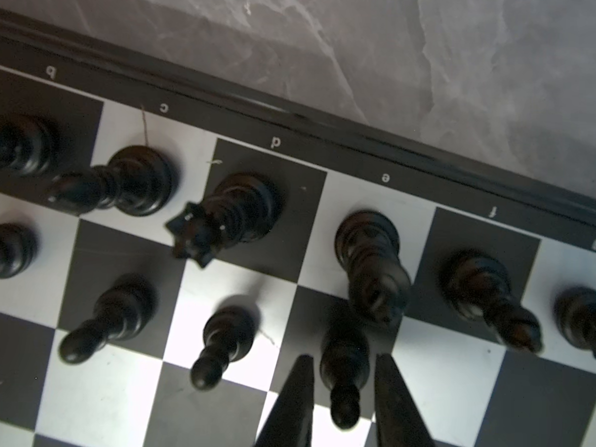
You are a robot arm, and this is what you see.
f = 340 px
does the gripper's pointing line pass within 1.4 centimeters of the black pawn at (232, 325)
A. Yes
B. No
B
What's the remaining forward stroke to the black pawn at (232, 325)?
1.1 centimeters.
